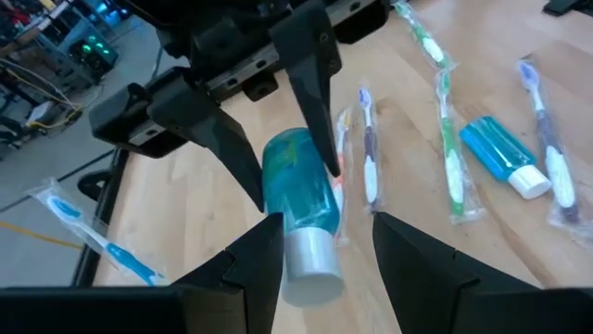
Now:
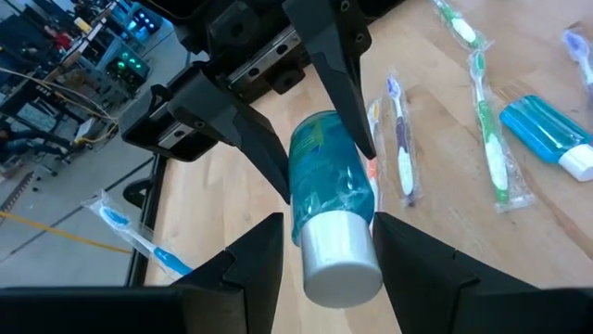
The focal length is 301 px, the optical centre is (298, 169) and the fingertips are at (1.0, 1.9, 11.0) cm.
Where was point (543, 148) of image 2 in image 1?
[495, 166]
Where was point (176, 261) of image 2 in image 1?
[130, 258]
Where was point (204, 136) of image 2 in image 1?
[175, 136]
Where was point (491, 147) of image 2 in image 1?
[451, 162]
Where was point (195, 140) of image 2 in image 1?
[164, 138]
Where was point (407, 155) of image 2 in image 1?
[373, 164]
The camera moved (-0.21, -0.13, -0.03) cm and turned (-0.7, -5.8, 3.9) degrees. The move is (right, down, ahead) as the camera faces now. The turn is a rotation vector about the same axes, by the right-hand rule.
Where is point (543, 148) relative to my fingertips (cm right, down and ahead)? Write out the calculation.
In image 1: (495, 166)
Lens distortion: small
Without the rotation = (495, 166) rotated by (0.7, 5.8, -3.9) degrees = (541, 146)
Parallax in x = 541 - 543 = -2 px, too small to triangulate
Depth: about 25.0 cm
Right of the camera: about 20.6 cm
Down from the camera: about -1.8 cm
From the fingertips = (right, down, depth) - fingertips = (20.6, -1.8, 25.0) - (1.0, 1.9, 11.0) = (19.6, -3.7, 14.0) cm
Between the fingers? no
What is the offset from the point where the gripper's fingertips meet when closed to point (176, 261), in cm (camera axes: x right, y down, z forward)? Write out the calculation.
In image 1: (130, 258)
Lens distortion: small
Without the rotation = (130, 258) rotated by (0.7, 5.8, -3.9) degrees = (174, 260)
Parallax in x = 174 - 176 = -2 px, too small to triangulate
Depth: about 30.2 cm
Right of the camera: about -12.4 cm
Down from the camera: about 9.2 cm
From the fingertips = (right, down, depth) - fingertips = (-12.4, 9.2, 30.2) - (1.0, 1.9, 11.0) = (-13.4, 7.3, 19.2) cm
Between the fingers? no
